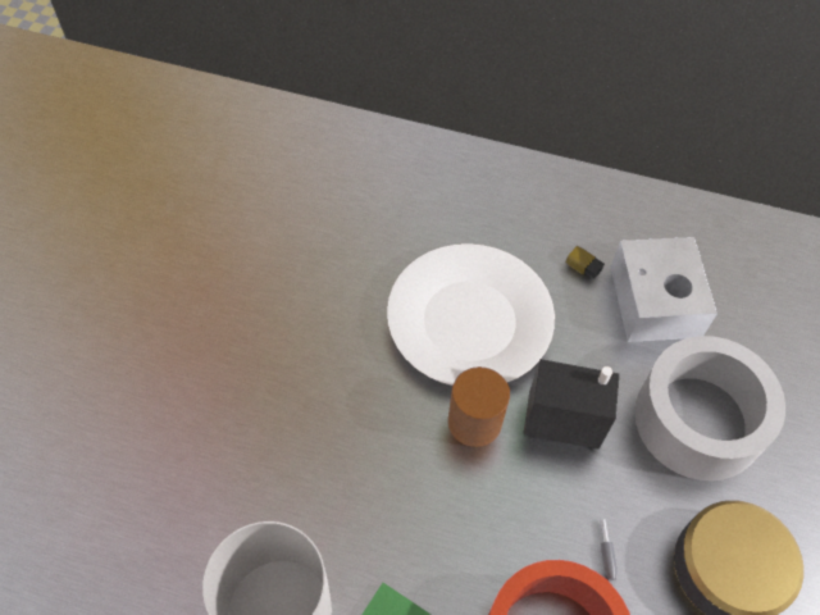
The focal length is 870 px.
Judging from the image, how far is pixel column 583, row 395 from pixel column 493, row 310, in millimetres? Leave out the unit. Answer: 133
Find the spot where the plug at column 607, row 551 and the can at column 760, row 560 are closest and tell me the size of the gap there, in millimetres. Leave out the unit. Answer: 43
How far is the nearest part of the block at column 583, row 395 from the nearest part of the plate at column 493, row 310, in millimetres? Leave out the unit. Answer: 10
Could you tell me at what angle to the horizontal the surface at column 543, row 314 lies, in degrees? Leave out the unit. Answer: 20
